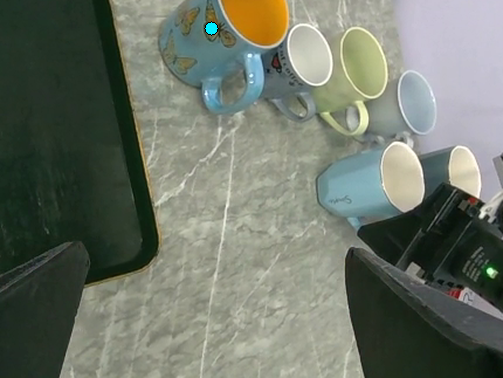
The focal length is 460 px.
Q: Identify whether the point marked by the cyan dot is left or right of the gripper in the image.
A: left
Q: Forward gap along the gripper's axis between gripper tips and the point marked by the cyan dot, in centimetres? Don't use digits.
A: thirty centimetres
